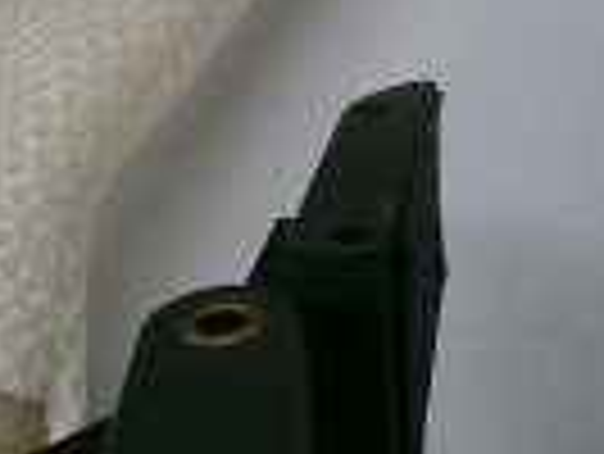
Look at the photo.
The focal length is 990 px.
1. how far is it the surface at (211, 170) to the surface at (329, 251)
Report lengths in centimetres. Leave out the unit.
11.0
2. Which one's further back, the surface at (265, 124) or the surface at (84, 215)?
surface at (265, 124)
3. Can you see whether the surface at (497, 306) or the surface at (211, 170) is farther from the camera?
surface at (211, 170)
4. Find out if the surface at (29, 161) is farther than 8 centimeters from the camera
Yes.
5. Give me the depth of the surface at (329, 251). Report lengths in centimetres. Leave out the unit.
7.6
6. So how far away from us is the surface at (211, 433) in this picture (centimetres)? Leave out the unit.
6.5
